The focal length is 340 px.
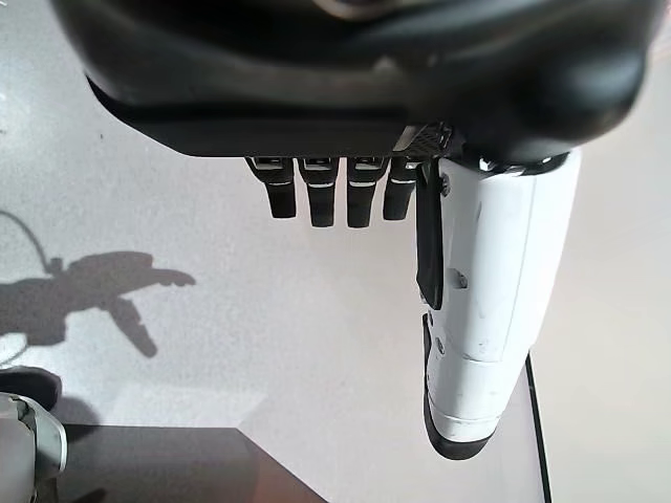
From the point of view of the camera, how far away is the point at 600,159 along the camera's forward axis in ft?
4.759

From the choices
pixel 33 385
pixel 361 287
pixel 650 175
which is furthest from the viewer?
pixel 650 175

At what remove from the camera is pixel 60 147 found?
1.591 ft

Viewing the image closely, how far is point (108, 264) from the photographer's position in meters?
0.494

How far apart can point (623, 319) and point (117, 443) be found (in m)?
1.600

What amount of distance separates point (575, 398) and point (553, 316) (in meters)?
0.324

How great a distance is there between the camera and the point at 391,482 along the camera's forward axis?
0.783m

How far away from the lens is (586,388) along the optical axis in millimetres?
1332

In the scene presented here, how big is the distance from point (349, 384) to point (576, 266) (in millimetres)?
1201

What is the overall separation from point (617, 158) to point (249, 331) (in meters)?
1.612

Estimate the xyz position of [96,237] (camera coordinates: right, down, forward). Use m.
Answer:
(-0.358, -0.013, 0.492)

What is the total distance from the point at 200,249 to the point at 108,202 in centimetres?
15.0

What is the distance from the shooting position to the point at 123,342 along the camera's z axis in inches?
19.10

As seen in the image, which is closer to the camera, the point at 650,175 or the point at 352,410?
the point at 352,410

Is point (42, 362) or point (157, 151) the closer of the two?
point (42, 362)

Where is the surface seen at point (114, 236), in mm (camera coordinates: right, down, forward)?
(-342, -15, 507)

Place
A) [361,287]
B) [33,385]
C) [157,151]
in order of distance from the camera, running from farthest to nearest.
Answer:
[361,287] > [157,151] > [33,385]

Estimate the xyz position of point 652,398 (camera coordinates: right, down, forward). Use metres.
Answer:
(1.087, 0.537, 1.191)

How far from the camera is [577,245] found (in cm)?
144.7

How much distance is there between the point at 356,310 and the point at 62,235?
0.576m

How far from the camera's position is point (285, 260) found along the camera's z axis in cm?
71.2

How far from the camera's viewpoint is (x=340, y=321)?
0.779 metres

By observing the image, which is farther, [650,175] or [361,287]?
[650,175]
